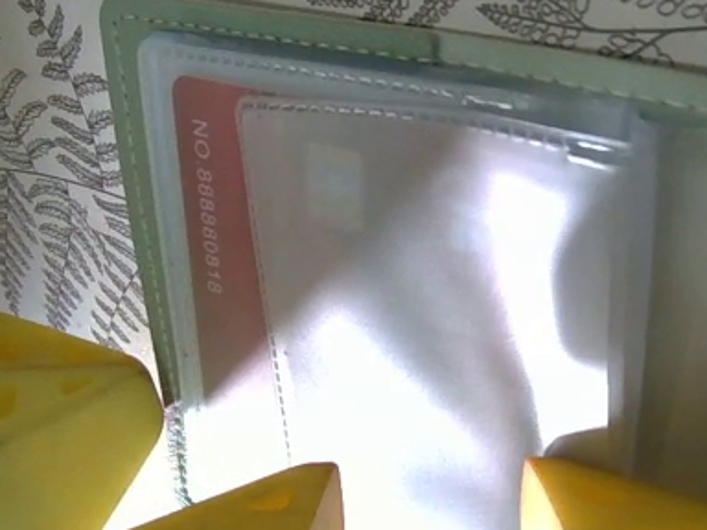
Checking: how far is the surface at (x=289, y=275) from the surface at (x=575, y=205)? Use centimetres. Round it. Roughly 5 cm.
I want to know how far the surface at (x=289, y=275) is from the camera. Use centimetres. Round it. Roughly 11 cm.
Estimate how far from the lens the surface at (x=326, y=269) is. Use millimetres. Roughly 104 mm.
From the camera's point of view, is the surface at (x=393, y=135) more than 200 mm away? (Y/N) N.
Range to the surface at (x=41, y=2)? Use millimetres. Roughly 136 mm.
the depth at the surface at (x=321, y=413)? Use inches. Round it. Roughly 5 in.
